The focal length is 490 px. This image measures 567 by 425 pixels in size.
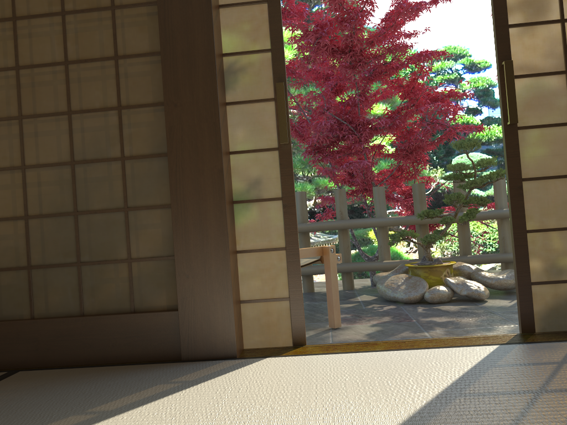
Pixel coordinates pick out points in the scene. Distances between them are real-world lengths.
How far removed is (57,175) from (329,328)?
6.17 feet

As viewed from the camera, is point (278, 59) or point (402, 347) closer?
point (402, 347)

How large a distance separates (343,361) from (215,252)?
0.75 meters

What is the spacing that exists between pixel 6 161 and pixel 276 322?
5.15 ft

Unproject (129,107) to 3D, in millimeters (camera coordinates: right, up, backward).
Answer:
(-751, 516, -2401)

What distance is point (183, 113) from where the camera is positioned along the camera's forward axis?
2292 mm

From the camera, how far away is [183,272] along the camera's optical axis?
7.47 ft

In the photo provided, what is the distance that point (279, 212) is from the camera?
8.04ft

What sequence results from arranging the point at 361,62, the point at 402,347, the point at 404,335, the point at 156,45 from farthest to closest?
1. the point at 361,62
2. the point at 404,335
3. the point at 156,45
4. the point at 402,347

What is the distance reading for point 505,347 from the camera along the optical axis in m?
2.09

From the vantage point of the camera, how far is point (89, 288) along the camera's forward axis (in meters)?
2.41

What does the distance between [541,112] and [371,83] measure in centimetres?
320

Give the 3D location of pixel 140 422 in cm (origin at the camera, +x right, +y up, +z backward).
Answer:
(-45, -66, -155)

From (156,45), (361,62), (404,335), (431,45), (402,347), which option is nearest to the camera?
(402,347)

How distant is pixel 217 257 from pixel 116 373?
66 cm

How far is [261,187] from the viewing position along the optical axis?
2461 mm

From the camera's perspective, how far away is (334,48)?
4963 millimetres

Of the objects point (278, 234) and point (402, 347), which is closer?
point (402, 347)

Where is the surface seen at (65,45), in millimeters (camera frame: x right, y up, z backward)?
(-1080, 828, -2434)

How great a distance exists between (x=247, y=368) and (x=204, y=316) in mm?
345

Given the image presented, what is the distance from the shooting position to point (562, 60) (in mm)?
2362

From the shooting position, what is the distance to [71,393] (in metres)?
1.90
